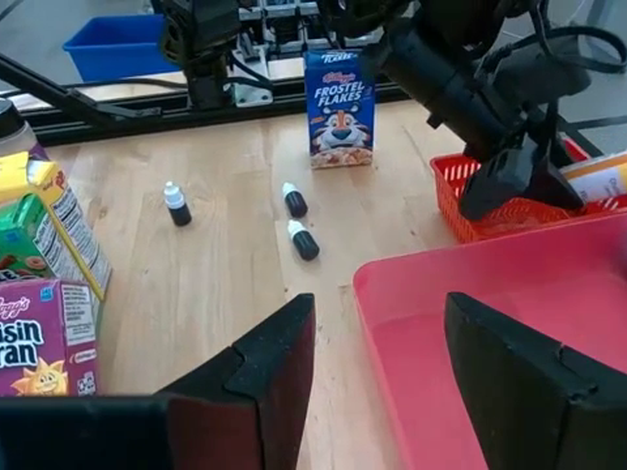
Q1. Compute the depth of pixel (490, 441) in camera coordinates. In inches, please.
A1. 3.1 in

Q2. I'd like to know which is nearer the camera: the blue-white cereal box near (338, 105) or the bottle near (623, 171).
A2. The bottle

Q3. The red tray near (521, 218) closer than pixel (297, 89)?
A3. Yes

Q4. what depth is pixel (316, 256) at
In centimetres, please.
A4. 40.3 cm

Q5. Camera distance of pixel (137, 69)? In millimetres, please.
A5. 2005 mm

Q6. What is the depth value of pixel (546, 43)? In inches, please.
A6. 11.1 in

